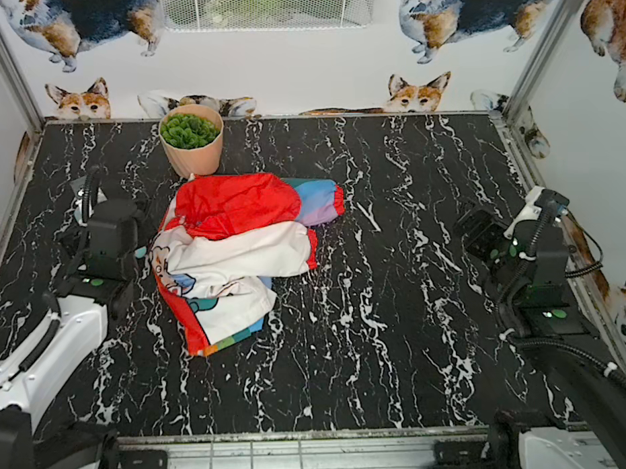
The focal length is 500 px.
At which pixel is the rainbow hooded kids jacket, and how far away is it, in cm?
(225, 238), 92.3 cm
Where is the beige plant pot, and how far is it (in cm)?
(189, 163), 105.4 cm
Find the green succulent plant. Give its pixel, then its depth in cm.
(183, 132), 104.2 cm
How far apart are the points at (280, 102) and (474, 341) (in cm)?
68.3
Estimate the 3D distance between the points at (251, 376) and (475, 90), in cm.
86.6
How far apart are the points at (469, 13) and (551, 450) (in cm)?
82.3
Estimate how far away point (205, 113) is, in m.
1.10
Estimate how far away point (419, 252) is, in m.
1.00
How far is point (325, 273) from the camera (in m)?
0.98
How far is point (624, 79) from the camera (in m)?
0.92
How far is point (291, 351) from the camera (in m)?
0.88
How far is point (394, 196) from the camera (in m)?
1.09
